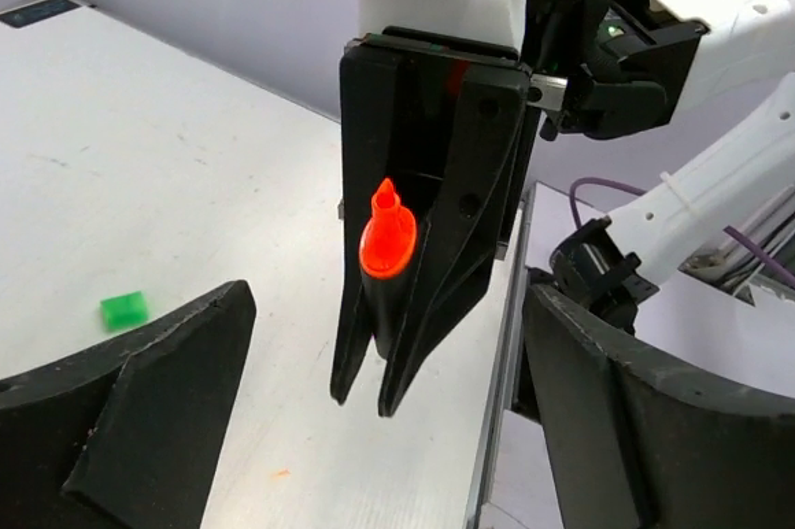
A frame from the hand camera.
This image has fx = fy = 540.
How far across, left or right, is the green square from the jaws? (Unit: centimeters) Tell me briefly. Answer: Roughly 21.7 cm left.
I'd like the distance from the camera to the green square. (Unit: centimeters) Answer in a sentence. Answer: That's 42.1 cm.
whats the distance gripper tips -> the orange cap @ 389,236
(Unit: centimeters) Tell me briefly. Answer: roughly 1.9 cm
